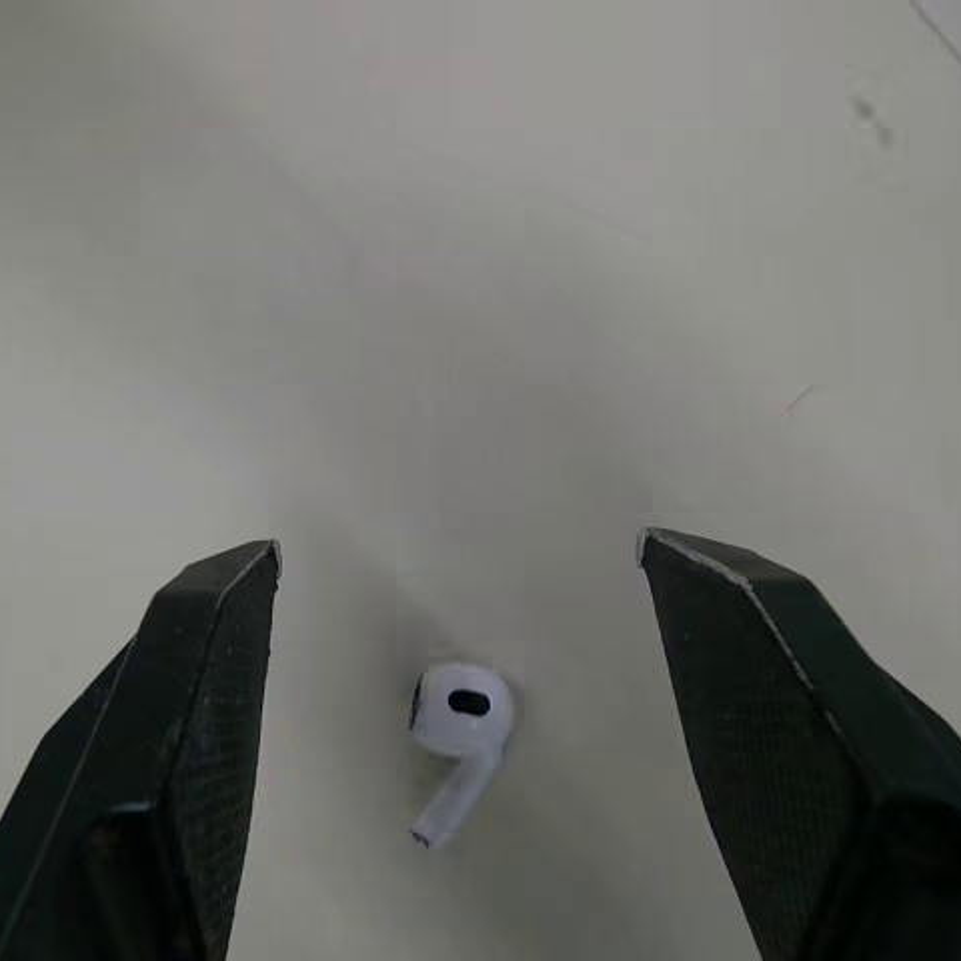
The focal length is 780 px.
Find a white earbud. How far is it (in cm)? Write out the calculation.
Position in the image: (461, 711)
Edges: (435, 847), (471, 666)
Size in the image = sqrt((471 - 435)**2 + (847 - 666)**2) = 185 px
Physical size ~ 2.9 cm
Depth = focal length * physical size / size in the image = 780 * 2.9 / 185 = 12.2 cm
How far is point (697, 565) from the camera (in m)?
0.09
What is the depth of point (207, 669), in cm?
6.9
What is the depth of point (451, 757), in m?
0.13
